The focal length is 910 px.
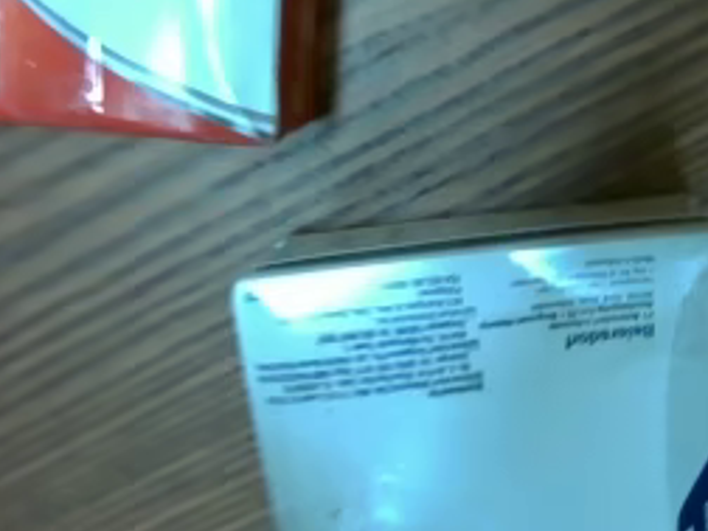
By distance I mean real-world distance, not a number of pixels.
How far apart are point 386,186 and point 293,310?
0.139 ft

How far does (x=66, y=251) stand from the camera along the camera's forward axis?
0.186 meters

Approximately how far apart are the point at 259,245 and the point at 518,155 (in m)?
0.052

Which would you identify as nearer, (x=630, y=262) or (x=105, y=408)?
(x=630, y=262)

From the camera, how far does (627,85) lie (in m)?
0.161

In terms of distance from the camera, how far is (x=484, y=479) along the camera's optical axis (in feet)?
0.471

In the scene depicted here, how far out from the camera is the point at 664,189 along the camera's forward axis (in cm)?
16.4

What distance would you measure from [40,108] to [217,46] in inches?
1.19

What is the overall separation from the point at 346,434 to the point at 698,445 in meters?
0.056

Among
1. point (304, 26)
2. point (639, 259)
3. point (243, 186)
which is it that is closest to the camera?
point (639, 259)

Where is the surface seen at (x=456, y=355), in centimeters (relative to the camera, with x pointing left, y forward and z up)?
(-1.6, 13.9, -1.4)

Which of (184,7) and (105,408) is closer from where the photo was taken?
(184,7)

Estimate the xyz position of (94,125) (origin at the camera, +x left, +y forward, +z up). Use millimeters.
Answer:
(40, 150, 22)

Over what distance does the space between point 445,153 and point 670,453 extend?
68 millimetres

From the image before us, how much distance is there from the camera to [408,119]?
0.169m

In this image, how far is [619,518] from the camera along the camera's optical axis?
0.144 metres

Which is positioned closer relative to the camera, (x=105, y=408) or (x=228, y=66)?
(x=228, y=66)

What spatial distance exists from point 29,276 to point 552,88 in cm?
10.7

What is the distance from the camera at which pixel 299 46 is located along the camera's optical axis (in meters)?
0.154

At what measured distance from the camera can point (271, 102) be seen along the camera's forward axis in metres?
0.145

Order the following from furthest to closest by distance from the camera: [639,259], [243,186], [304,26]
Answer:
1. [243,186]
2. [304,26]
3. [639,259]

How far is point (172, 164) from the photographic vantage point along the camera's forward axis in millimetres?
179

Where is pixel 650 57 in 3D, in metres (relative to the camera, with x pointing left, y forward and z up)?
(-0.054, 0.160, 0.038)
